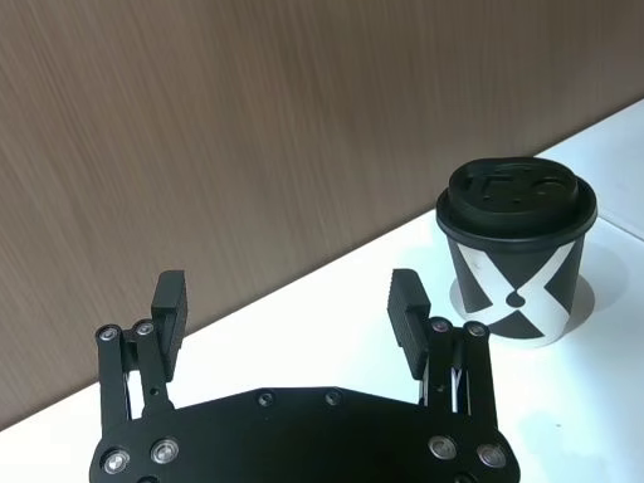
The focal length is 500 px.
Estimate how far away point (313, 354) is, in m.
0.365
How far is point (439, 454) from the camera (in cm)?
11.4
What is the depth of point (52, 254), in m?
0.360
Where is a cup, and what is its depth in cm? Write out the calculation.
Position in the image: (517, 245)
Edge pixels: (440, 226), (580, 262)
Size in pixels = sqrt((580 - 440)^2 + (262 - 226)^2) = 145 px
Physical size: about 8.2 cm
Depth = focal length * physical size / size in pixels = 500 * 8.2 / 145 = 28.3 cm
